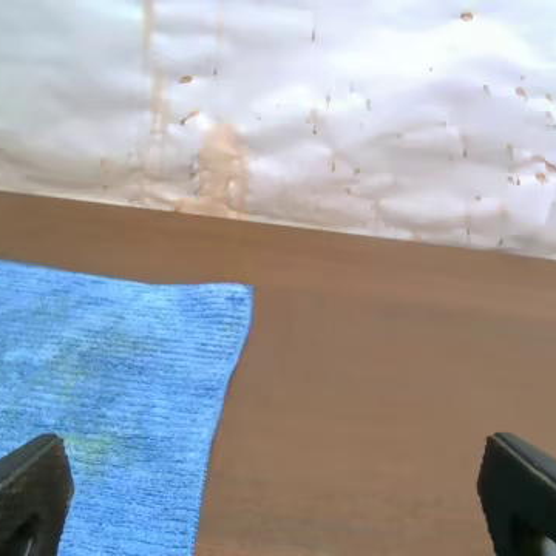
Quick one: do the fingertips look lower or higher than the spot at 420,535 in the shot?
higher

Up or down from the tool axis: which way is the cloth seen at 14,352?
down

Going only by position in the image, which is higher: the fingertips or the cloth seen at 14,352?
the cloth seen at 14,352

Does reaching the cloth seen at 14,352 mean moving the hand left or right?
left

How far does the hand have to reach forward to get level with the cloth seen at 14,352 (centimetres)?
22.2 centimetres

